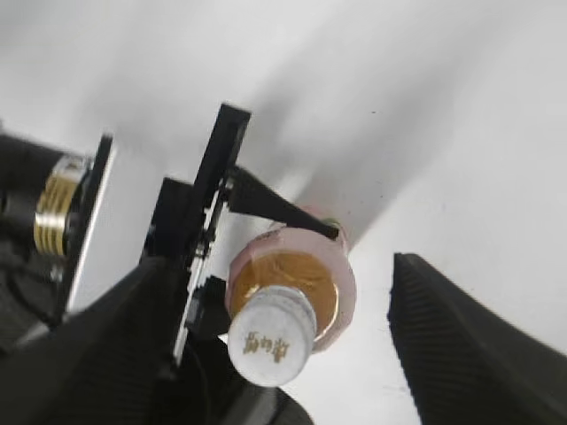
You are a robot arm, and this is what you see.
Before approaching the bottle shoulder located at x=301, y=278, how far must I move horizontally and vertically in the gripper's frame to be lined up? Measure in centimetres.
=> 1.0 centimetres to the right and 3.7 centimetres down
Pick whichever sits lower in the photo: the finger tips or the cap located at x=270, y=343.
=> The cap located at x=270, y=343
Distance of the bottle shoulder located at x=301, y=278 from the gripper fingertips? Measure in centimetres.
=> About 6.9 centimetres
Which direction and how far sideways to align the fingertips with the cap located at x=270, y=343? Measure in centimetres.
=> 0.4 centimetres to the left
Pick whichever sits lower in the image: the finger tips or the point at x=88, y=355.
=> The point at x=88, y=355
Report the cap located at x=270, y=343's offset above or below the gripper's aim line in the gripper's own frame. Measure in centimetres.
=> 3.5 centimetres down
